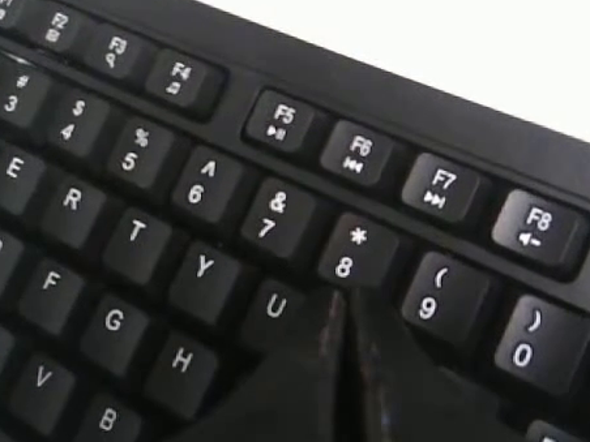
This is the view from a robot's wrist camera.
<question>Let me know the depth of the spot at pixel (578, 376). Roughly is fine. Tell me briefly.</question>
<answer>About 11 cm from the camera.</answer>
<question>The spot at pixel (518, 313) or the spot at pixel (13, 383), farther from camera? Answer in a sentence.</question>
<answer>The spot at pixel (13, 383) is further away.</answer>
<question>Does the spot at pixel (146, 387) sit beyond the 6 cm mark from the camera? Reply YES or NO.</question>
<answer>YES</answer>
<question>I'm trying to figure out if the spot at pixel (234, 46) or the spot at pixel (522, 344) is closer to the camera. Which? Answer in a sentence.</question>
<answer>The spot at pixel (522, 344) is nearer the lens.</answer>
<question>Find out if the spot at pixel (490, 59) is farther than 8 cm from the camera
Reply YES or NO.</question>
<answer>YES</answer>
